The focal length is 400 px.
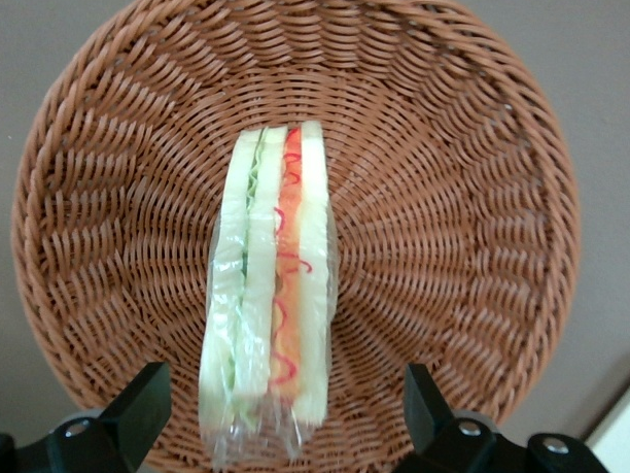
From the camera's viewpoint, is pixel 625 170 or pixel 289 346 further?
pixel 625 170

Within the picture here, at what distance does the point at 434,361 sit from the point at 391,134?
0.15m

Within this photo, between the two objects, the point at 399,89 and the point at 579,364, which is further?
the point at 579,364

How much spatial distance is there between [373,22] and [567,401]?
0.941 feet

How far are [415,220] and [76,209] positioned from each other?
0.19m

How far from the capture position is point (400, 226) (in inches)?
9.61

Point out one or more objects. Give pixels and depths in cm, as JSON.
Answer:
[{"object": "sandwich", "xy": [271, 298], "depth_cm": 15.8}]

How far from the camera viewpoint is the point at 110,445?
0.319ft

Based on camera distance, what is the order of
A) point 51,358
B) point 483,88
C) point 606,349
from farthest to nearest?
point 606,349
point 51,358
point 483,88

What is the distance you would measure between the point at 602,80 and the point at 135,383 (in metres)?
0.30

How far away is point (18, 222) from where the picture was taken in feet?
0.67

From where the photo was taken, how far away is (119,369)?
0.24m

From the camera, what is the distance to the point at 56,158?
0.664ft

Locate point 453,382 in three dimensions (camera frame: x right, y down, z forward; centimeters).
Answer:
(8.5, 8.9, 24.1)

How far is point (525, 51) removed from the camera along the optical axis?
0.795 ft

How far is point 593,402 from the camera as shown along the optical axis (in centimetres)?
28.4

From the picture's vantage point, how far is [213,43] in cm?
20.9

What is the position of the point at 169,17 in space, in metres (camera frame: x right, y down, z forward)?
(-0.069, -0.103, 0.189)
